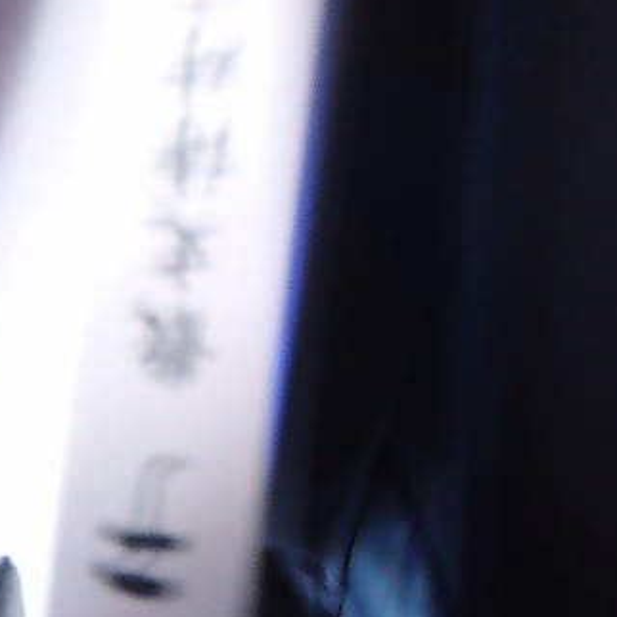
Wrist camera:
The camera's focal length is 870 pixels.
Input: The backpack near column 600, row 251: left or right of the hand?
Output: Right.
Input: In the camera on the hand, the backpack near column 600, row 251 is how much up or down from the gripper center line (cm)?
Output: Up by 2.0 cm.
